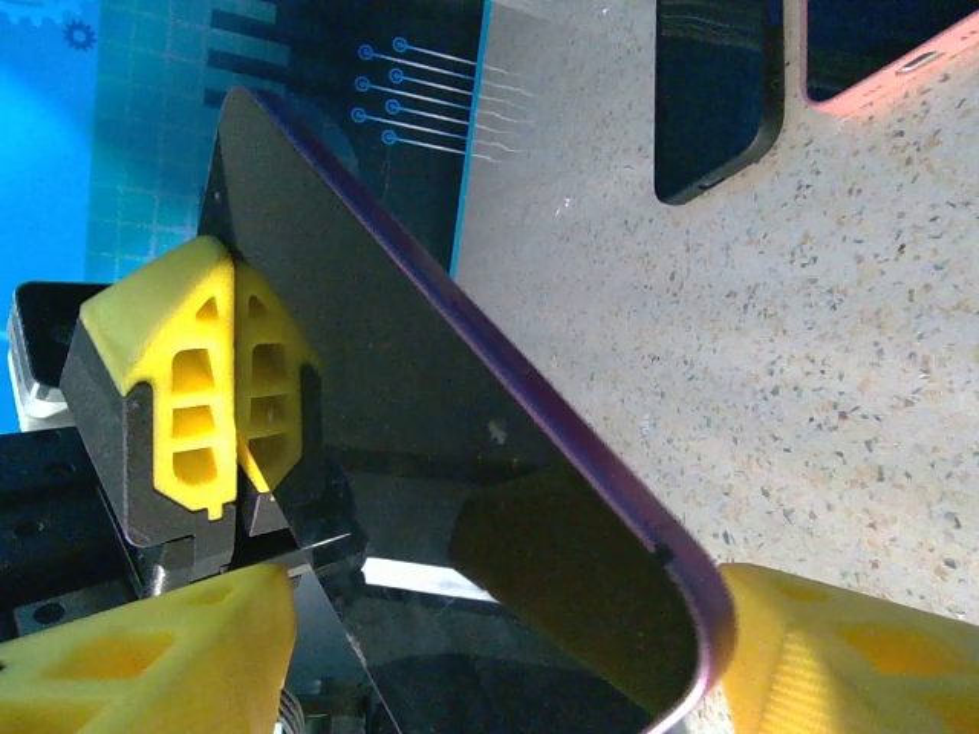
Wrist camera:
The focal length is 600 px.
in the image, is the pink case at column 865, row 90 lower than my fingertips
no

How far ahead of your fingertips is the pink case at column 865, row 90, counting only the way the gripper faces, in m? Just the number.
0.128

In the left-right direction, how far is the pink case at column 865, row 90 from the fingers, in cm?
right by 10.9

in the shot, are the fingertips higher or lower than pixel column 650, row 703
higher

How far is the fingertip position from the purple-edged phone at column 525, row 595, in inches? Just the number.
0.7

